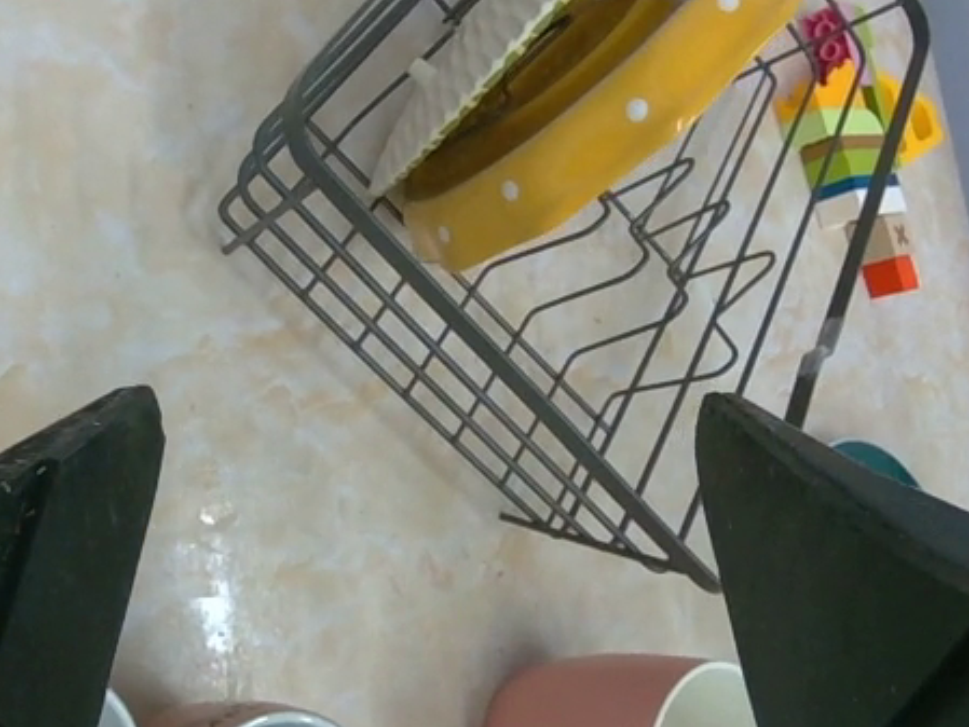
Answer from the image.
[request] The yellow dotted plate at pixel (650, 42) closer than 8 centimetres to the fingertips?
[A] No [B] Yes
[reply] A
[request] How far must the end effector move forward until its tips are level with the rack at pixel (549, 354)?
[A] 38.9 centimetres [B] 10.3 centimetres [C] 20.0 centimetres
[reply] C
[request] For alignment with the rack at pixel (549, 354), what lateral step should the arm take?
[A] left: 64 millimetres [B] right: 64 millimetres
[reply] B
